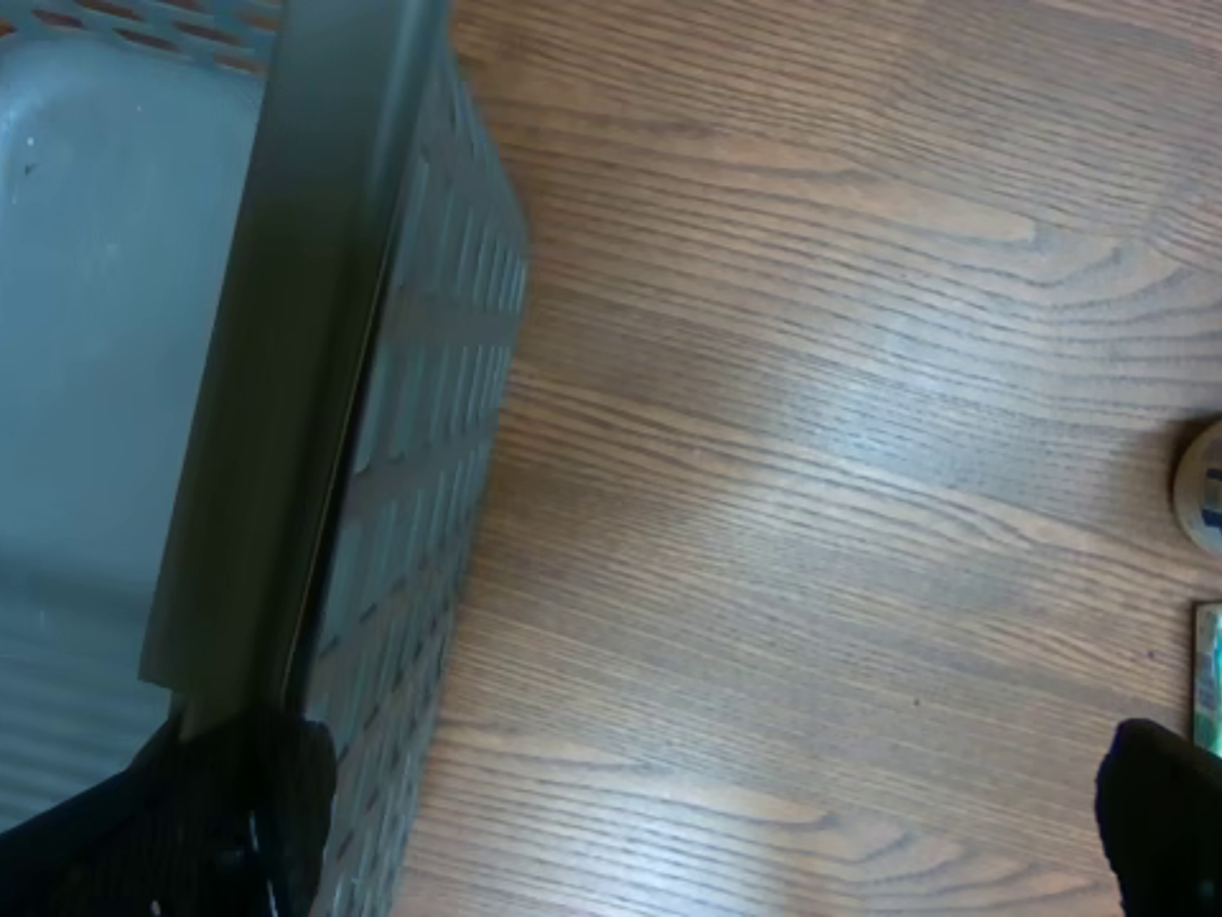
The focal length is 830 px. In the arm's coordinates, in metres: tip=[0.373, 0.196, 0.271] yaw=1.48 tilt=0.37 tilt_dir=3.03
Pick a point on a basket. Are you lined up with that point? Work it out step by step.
Basket: at (39, 383)
Spot straight below the gripper: (700, 481)
Offset right in the image ~ -0.288 m
Offset up in the image ~ 0.043 m
Image right, in the arm's axes = (cos(yaw), sin(yaw)) = (cos(1.48), sin(1.48)) = (0.091, 0.996)
Image up, in the arm's axes = (-sin(yaw), cos(yaw)) = (-0.996, 0.091)
Move = offset right * image right + offset up * image up = -0.288 * (0.091, 0.996) + 0.043 * (-0.996, 0.091) = (-0.069, -0.283) m
Goal = tip + move = (0.373, 0.196) + (-0.069, -0.283) = (0.304, -0.087) m
Distance to move = sqrt((-0.069)**2 + (-0.283)**2) = 0.291 m
Lined up (within 0.02 m)? 0.291 >= 0.02, so no
